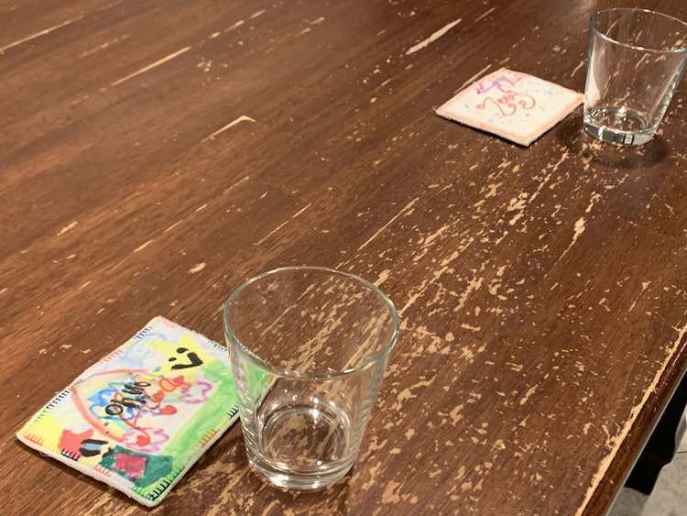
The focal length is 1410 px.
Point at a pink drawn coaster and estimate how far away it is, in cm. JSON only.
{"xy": [511, 104], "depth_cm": 108.3}
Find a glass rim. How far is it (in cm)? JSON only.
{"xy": [313, 374], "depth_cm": 70.5}
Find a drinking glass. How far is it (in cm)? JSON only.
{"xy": [308, 369], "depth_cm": 78.6}
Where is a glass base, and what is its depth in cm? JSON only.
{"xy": [302, 446], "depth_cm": 75.9}
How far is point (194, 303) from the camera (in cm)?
84.6
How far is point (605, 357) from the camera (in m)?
0.830
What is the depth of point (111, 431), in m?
0.758
